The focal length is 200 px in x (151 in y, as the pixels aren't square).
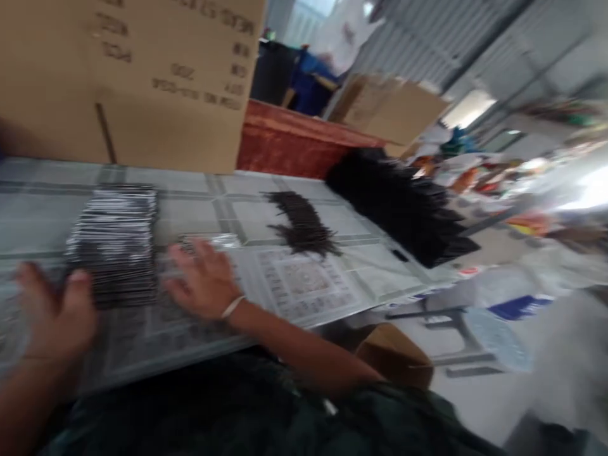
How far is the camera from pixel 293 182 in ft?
2.830

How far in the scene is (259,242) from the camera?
1.633 ft

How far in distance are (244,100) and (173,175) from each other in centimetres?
34.8

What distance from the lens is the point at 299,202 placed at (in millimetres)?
715

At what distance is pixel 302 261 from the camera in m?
0.510

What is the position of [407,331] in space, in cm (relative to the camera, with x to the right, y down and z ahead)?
(74.0, 98.9, 152.8)

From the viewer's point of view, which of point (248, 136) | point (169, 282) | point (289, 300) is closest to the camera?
point (169, 282)

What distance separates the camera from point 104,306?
269 mm

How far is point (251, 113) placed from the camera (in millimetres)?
603

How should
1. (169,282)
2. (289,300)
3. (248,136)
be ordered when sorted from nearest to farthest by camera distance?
(169,282) < (289,300) < (248,136)

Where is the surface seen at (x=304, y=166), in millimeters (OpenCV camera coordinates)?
(-1, -350, 872)

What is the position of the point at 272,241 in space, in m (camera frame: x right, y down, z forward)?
(-0.083, 0.048, 0.518)

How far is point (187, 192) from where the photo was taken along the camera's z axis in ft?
1.765

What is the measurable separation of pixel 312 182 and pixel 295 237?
0.472m

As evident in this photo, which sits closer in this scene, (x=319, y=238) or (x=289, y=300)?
(x=289, y=300)

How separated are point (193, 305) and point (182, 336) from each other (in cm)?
7.5

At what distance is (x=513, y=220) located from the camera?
1786 millimetres

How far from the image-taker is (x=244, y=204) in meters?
0.611

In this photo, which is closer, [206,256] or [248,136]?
[206,256]

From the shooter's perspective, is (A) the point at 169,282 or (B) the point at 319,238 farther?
(B) the point at 319,238

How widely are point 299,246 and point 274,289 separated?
0.565 feet

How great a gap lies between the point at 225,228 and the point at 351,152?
66.9cm

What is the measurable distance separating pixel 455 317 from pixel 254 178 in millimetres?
1321
